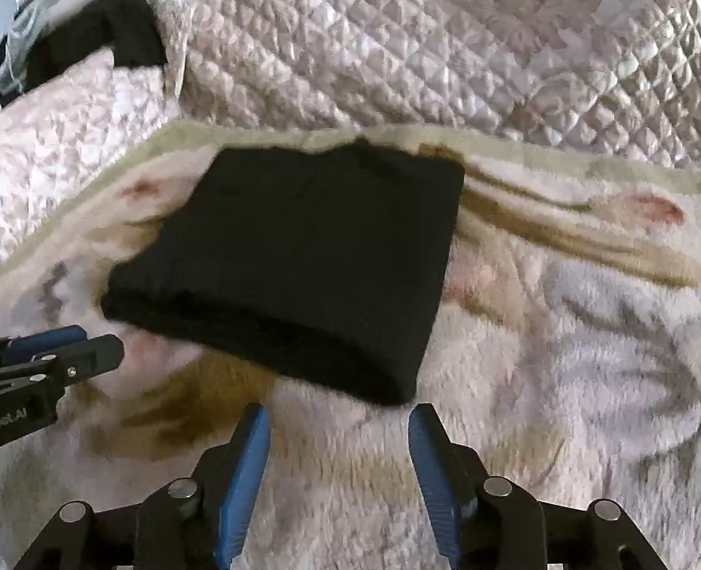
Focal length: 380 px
Prompt: What's the distance between pixel (99, 434) and pixel (647, 478), in mm? Reply in plain English.
Response: They're about 246 mm apart.

Prompt: Who's farther from the camera here, pixel (132, 460) or pixel (178, 297)? Reply in plain English.
Response: Pixel (178, 297), I'd say.

Prompt: How far is pixel (373, 340) from me, looking through this camera, in mm? Reply in plain English.
Response: The camera is 146 mm from pixel (373, 340).

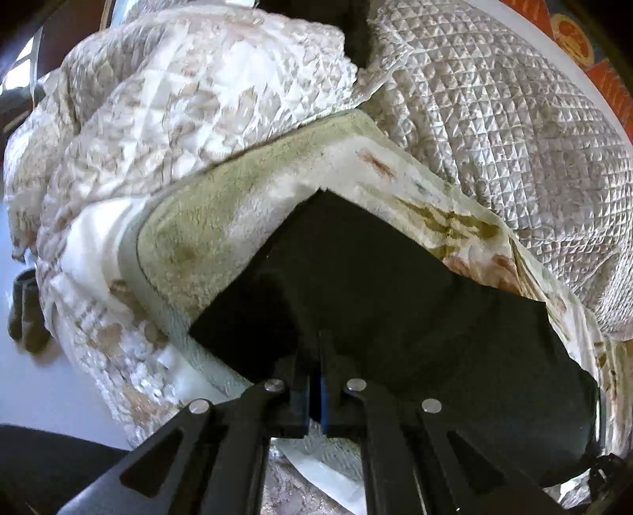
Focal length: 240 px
Prompt: What's the distance between pixel (261, 238) and pixel (154, 113), in mm? Reply in plain English.
Response: They're about 146 mm apart.

Prompt: Who's farther from the camera here, pixel (453, 289) or pixel (352, 384)? Reply in plain English.
Response: Pixel (453, 289), I'd say.

Prompt: How far is pixel (154, 113) from me, looking through this camera, in mm? Reply in plain English.
Response: The camera is 136 mm from pixel (154, 113).

